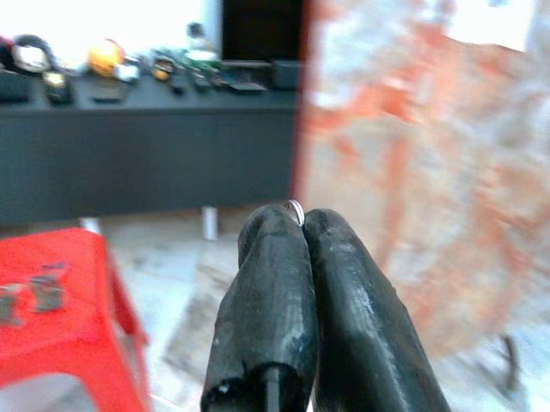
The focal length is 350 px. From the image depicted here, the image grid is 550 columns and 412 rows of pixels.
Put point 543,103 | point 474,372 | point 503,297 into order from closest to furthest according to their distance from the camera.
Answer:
point 543,103 → point 503,297 → point 474,372

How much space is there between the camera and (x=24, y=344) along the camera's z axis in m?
0.481

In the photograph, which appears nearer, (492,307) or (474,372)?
(492,307)

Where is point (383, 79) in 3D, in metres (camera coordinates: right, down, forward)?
(0.116, -0.131, 0.369)

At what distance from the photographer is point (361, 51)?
34.4cm

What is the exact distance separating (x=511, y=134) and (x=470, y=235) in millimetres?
183

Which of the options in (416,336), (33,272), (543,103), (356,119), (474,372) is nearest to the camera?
(416,336)

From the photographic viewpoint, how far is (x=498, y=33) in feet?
1.295

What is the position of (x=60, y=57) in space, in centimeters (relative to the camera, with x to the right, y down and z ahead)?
(-63.9, -43.1, 102.7)

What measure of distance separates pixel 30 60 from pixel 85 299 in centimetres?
83.7

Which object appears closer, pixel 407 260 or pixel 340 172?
pixel 340 172

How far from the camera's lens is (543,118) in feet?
1.647

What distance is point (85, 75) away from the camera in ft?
3.533

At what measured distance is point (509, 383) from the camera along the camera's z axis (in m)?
0.963

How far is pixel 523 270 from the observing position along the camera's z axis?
2.428 feet

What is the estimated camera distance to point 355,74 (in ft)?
1.162

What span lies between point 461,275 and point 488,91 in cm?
36.2

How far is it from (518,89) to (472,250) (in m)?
0.288

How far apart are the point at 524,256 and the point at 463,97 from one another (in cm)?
46.5

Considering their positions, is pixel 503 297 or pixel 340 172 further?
pixel 503 297

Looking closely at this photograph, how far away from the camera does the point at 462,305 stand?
0.719m

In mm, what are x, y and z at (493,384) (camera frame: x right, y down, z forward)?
(610, 513, 964)

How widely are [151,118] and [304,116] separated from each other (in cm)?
67.4
